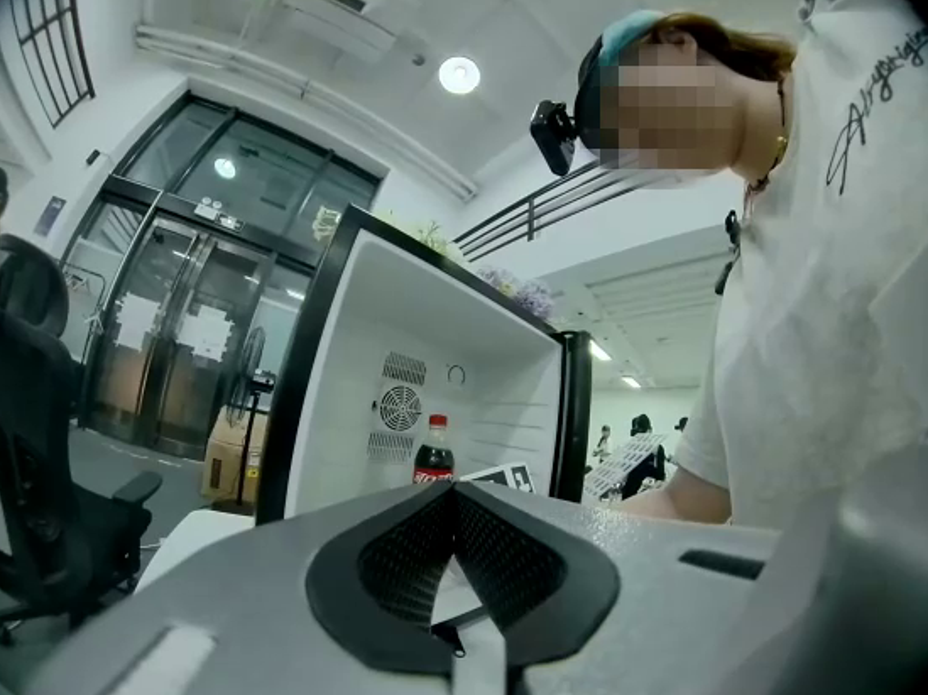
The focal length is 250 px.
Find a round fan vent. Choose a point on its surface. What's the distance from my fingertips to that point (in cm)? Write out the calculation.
Where the fingertips would meet: at (473, 477), depth ~ 11.0 cm
Round fan vent: at (399, 406), depth ~ 44.8 cm
Ahead = object depth - fingertip depth = 44.8 - 11.0 = 33.8 cm
Right of the fingertips ~ -11.0 cm
Down from the fingertips ~ 3.1 cm
Straight-line distance = sqrt(ahead**2 + right**2 + down**2) = sqrt(33.8**2 + (-11.0)**2 + 3.1**2) = 35.7 cm
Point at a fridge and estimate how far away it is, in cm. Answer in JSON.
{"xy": [399, 337], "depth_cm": 46.1}
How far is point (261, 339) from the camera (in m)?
2.52
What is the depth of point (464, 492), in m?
0.10
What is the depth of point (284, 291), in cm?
283.5
